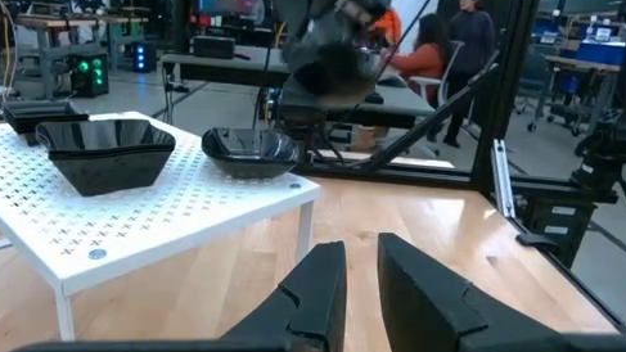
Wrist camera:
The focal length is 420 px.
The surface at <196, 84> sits 128 cm from the camera.
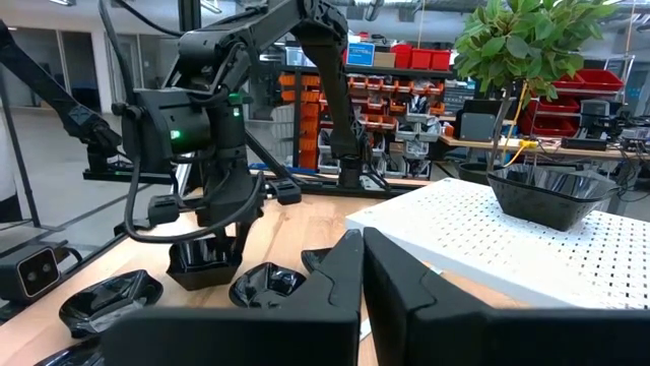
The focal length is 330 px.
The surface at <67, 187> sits 312 cm from the camera.
